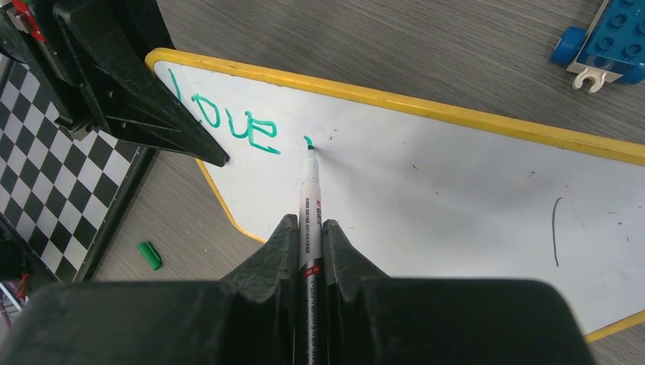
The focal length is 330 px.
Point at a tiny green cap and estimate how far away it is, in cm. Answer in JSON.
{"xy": [146, 250], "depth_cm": 42.0}
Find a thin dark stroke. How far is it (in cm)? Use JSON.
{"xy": [560, 197], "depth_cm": 14.0}
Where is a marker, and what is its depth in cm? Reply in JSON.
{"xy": [309, 298], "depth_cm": 10.3}
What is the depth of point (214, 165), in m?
0.243
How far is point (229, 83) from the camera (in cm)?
17.5
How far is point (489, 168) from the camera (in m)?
0.147
